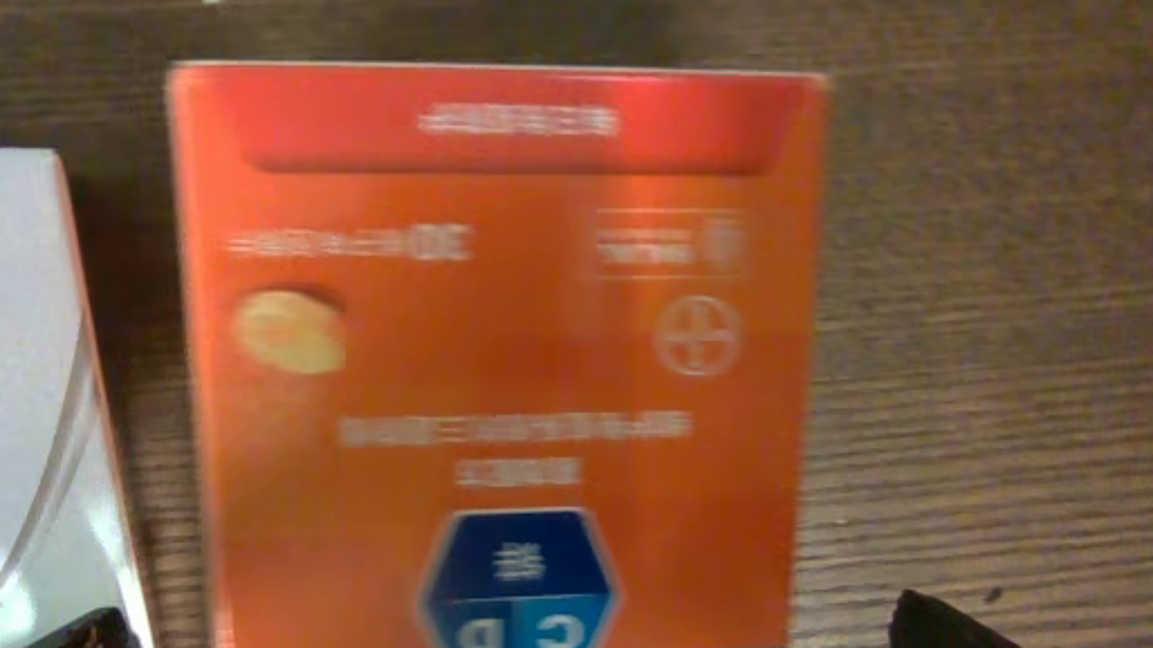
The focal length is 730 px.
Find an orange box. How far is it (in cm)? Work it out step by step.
Location: (501, 247)
Edges: (198, 424), (802, 431)
Apparent size = √((802 - 198)² + (431 - 424)²) = 604 px
Real size ≈ 6.6 cm
Depth = focal length × real size / apparent size = 730 × 6.6 / 604 = 8.0 cm
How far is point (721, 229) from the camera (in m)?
0.078
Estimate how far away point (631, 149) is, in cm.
7.6
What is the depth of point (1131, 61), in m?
0.116
